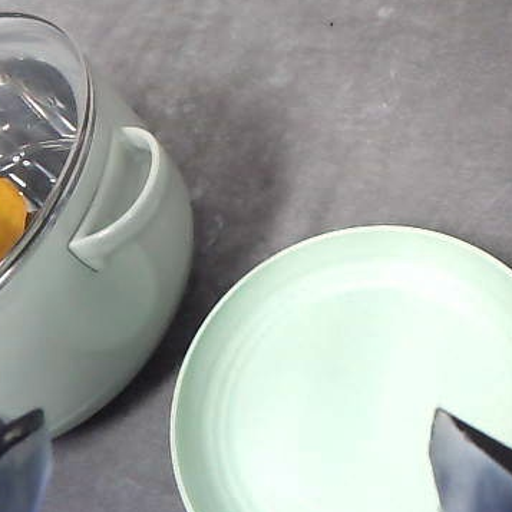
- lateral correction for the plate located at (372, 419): right
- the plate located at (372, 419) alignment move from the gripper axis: right 2.7 in / down 4.2 in
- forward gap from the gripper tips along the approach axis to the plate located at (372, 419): 6.9 in
